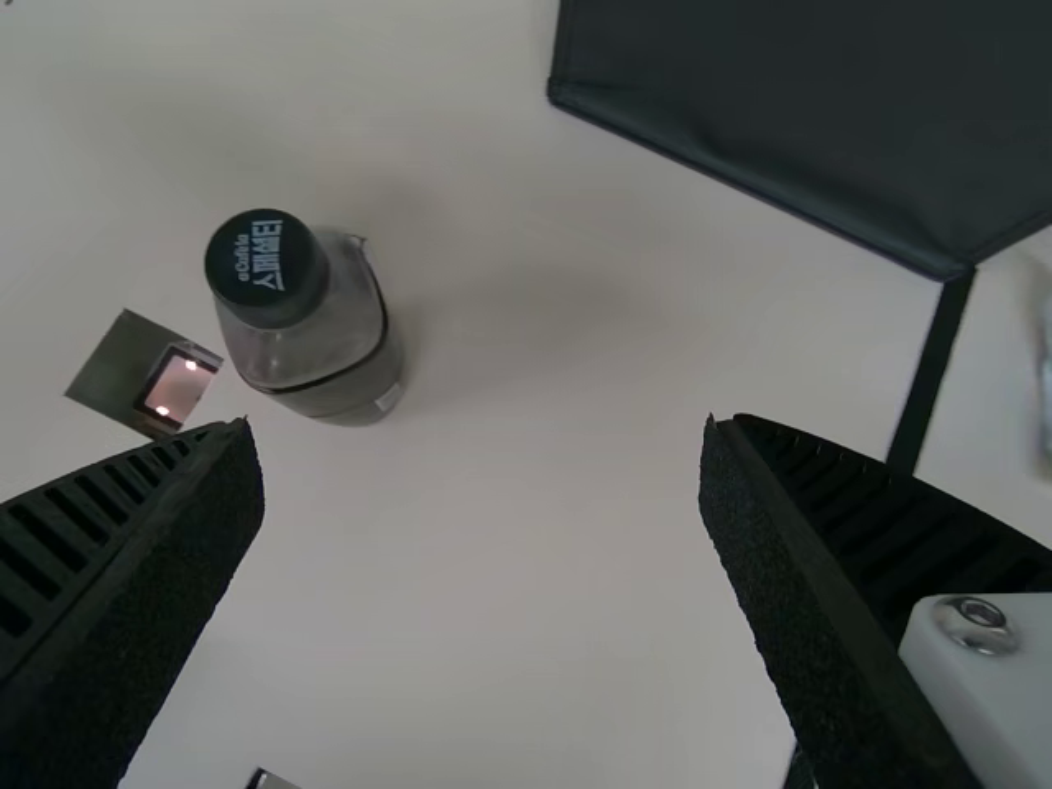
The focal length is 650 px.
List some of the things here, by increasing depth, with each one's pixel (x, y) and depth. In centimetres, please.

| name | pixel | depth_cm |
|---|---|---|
| clear bottle with black cap | [304, 319] | 23.1 |
| black strap | [904, 451] | 38.5 |

